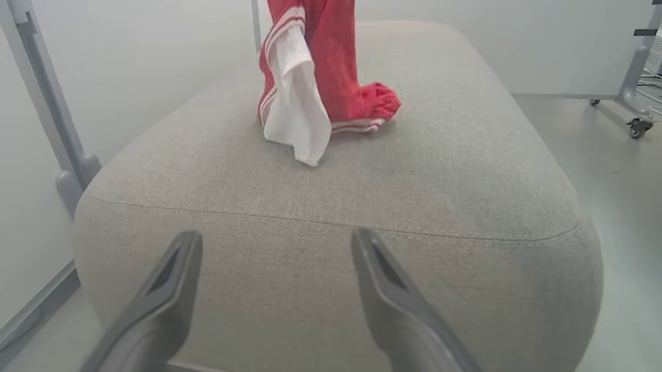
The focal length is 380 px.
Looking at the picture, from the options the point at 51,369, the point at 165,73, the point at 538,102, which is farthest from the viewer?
the point at 538,102

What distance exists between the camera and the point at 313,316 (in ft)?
1.15

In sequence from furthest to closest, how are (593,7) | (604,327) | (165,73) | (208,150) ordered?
(593,7), (165,73), (604,327), (208,150)

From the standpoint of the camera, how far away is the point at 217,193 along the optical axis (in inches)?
14.15

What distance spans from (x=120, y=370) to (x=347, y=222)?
10.80 inches

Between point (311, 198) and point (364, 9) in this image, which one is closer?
point (311, 198)

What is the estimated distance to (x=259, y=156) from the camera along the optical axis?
1.281 ft

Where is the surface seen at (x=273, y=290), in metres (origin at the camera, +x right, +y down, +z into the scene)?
(-0.053, 0.098, 0.347)

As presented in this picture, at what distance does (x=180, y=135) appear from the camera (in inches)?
17.59

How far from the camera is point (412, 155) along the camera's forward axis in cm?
38.0

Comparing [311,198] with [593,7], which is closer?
[311,198]

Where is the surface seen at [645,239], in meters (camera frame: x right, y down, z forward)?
(0.636, 0.109, 0.830)

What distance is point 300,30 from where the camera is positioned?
32.7 centimetres

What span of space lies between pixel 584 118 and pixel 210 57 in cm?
126.6

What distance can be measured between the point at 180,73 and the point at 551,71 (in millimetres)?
1199

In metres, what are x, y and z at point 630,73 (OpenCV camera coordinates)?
(0.964, -0.364, 1.320)

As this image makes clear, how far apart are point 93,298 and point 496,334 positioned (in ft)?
1.39

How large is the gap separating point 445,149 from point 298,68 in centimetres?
16.8

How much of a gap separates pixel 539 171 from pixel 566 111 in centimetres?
125.2

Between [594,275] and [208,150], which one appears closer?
[594,275]

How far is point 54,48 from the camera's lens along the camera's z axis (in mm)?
588

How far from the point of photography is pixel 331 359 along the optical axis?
376 millimetres

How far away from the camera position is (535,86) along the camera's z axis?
1.38 m
